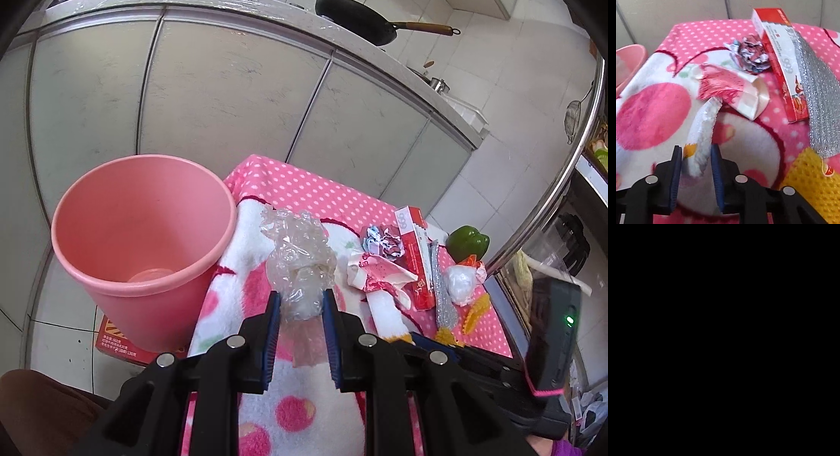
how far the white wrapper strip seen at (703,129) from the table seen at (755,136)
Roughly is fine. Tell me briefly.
~6 centimeters

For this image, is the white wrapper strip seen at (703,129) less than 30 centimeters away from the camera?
yes

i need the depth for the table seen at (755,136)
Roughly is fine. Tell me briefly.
Roughly 16 centimeters.

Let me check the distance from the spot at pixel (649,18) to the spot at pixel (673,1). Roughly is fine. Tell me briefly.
11 centimeters

